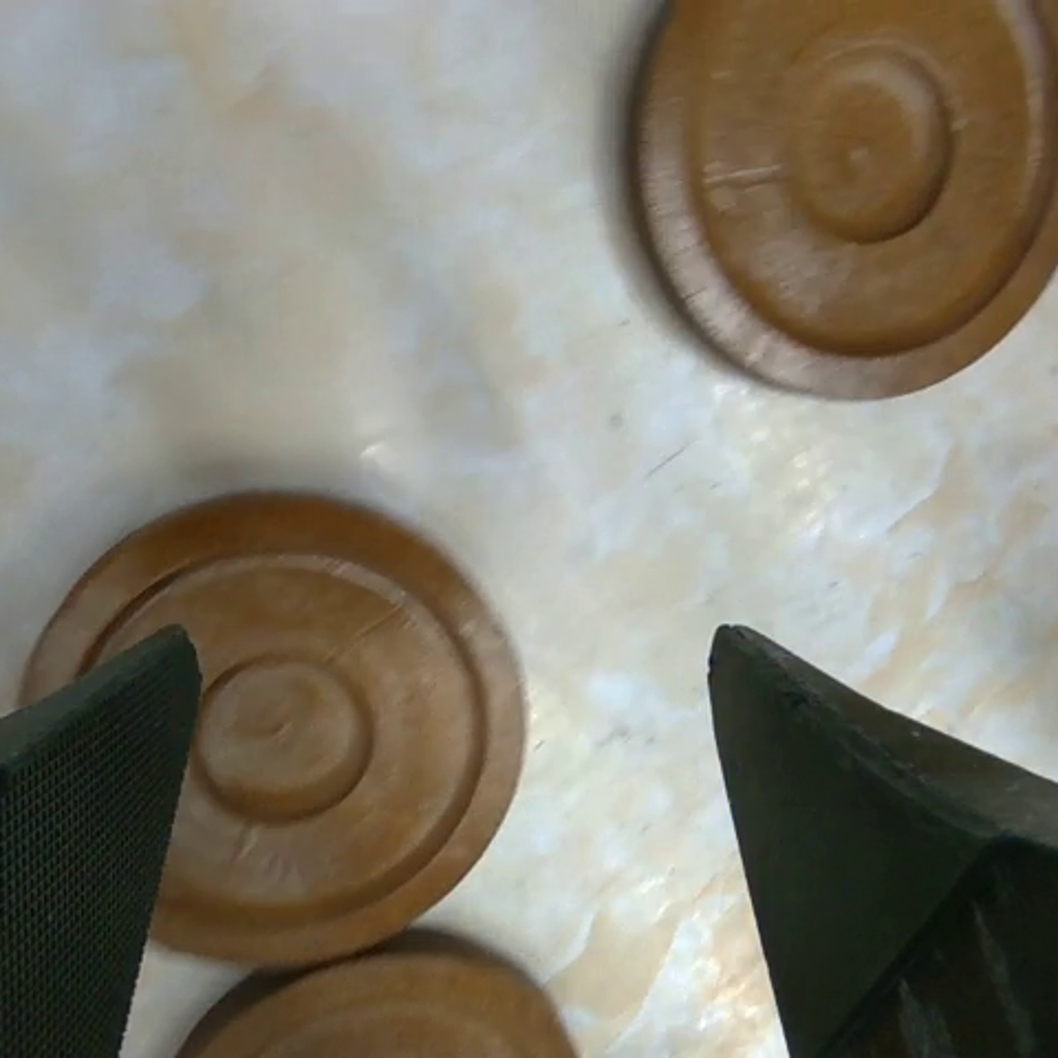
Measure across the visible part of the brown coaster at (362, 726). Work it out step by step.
Actual size ≈ 10.9 cm
Edges: (180, 512), (404, 925)
Apparent size = √((404 - 180)² + (925 - 512)²) = 470 px
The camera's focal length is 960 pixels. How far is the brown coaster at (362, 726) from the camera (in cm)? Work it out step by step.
Distance = focal length × actual size / apparent size = 960 × 10.9 / 470 = 22.3 cm
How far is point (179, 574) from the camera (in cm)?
19.9
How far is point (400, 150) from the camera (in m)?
0.194
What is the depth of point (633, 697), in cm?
23.4
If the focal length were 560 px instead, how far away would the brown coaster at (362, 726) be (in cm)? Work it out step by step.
Distance = focal length × actual size / apparent size = 560 × 10.9 / 470 = 13.0 cm
